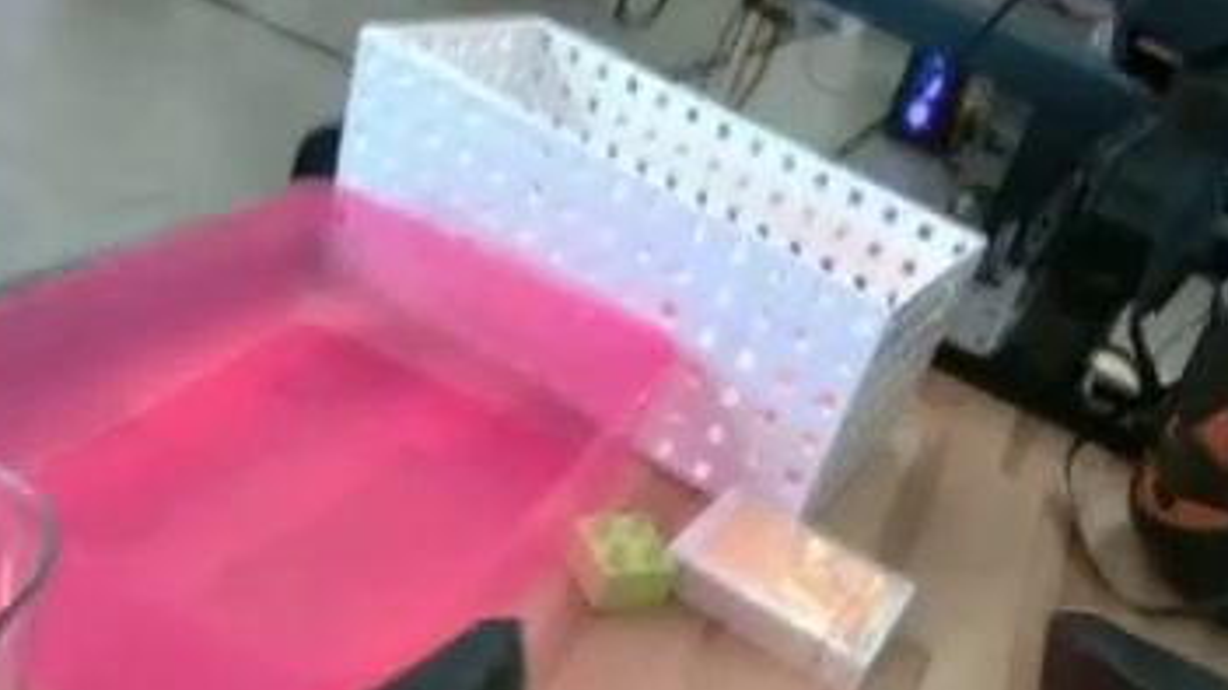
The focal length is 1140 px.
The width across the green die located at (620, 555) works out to 3.8cm.
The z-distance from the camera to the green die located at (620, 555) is 43.2cm.
